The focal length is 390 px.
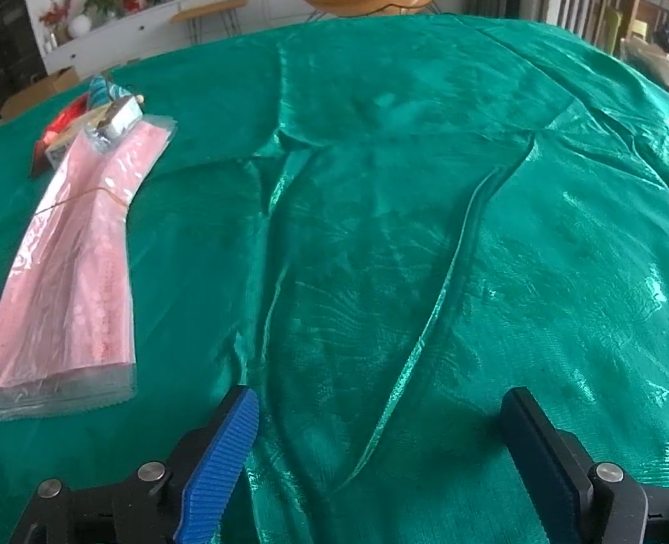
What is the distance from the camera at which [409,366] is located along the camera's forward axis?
12.5 cm

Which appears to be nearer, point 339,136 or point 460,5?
point 339,136

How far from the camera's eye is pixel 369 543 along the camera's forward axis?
0.089 meters

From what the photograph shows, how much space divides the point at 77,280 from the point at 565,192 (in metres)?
0.242

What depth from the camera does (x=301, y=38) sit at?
15.43 inches

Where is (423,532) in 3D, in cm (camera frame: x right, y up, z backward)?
(2.3, -7.3, -8.9)

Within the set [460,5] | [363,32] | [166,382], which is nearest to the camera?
[166,382]

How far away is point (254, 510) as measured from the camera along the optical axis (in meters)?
0.098

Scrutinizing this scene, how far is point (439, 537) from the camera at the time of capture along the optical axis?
0.087 meters

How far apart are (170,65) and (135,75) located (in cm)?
5.0

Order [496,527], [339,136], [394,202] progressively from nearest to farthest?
1. [496,527]
2. [394,202]
3. [339,136]

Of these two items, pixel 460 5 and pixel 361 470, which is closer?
pixel 361 470

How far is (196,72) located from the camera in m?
0.354

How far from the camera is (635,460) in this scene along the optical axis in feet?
0.289

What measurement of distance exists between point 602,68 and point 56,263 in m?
0.512

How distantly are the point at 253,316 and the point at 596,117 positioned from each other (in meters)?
0.281

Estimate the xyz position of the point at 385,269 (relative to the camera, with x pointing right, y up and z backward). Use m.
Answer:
(0.020, 0.001, -0.153)

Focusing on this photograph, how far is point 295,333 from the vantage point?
138 mm

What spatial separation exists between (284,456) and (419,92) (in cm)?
25.7

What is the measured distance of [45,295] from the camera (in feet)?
0.492

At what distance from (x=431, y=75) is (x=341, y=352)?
260 millimetres

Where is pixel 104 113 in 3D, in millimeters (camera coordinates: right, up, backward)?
(-189, 128, -256)

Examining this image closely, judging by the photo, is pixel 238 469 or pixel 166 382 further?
pixel 166 382
